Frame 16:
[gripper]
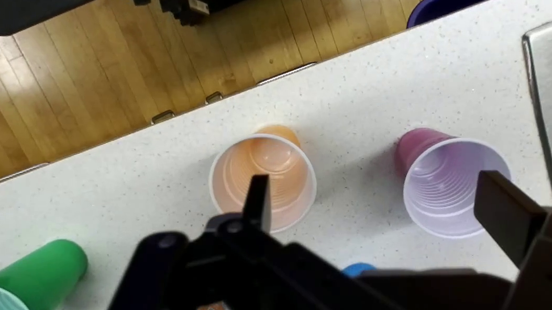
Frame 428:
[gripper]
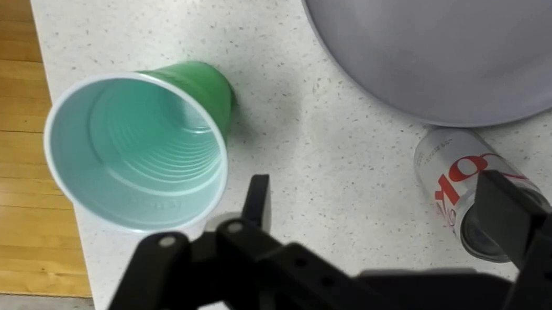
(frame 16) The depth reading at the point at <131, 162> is 0.458 m.
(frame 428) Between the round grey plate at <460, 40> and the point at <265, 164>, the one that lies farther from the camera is the point at <265, 164>.
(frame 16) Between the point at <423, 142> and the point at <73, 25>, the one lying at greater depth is the point at <73, 25>.
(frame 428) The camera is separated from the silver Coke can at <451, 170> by 0.248 m.
